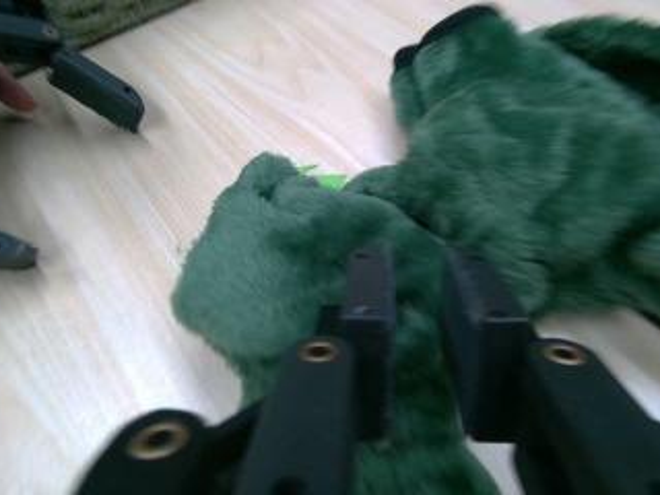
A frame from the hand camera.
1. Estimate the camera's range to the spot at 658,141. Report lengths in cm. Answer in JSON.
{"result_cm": 12.3}
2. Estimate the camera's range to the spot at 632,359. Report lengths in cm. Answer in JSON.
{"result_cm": 13.7}
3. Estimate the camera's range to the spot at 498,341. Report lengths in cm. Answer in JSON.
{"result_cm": 6.9}
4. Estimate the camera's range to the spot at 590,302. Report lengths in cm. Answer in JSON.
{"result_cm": 14.2}
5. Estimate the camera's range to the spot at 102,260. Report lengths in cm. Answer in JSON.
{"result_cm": 19.5}
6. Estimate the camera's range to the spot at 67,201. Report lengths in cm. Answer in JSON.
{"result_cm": 21.8}
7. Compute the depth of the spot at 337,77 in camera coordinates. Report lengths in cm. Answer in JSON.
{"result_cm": 23.8}
